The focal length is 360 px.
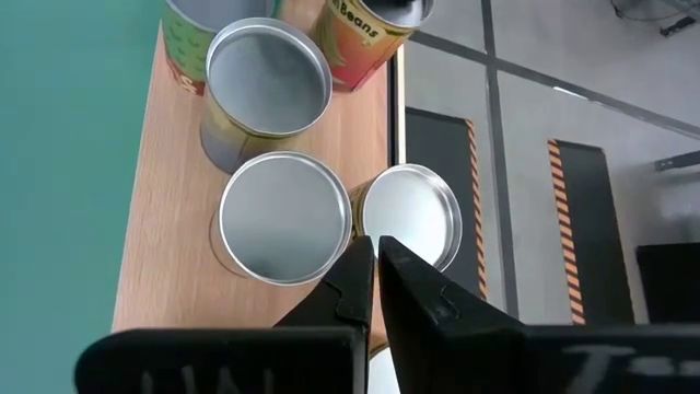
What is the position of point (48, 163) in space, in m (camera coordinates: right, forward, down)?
(-0.290, 0.343, -0.030)

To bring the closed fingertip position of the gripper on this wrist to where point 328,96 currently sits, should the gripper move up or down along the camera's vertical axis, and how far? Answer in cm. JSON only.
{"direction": "up", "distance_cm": 7.4}

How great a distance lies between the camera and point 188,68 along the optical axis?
0.236m

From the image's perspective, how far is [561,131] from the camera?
1.991 metres

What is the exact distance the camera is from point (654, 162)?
7.549ft

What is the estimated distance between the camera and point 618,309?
186.5 centimetres

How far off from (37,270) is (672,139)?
3.346 metres

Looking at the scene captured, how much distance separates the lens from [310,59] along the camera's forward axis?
0.205 m

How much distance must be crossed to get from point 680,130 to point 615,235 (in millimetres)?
1237

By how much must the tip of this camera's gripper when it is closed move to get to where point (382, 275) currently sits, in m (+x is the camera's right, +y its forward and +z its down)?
(-0.001, -0.013, 0.003)

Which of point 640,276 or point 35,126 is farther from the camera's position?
point 640,276

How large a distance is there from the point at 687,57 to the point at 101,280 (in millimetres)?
3991

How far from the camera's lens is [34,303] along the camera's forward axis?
12.53 inches

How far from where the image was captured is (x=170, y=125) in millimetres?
257

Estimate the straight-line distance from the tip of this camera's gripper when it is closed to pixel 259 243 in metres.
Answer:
0.083

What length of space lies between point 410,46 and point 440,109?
33.2 centimetres

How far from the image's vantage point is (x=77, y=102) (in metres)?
0.364

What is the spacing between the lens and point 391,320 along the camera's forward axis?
89 millimetres

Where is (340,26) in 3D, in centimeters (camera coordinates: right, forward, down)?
(-0.4, 24.9, -11.7)

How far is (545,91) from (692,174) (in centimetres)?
140.8

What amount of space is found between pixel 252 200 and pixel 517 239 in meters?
1.752

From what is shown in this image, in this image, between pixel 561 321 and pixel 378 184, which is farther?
pixel 561 321

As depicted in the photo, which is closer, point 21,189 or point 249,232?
point 249,232

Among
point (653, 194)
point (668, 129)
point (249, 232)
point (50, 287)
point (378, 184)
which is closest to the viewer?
point (249, 232)

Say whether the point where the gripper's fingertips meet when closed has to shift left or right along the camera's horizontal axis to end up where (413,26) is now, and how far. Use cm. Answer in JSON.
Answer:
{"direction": "right", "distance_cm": 3.6}

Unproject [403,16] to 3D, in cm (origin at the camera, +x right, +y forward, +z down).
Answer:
(3.8, 24.1, -12.1)

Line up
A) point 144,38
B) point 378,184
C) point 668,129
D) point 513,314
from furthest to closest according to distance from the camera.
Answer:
1. point 668,129
2. point 513,314
3. point 144,38
4. point 378,184
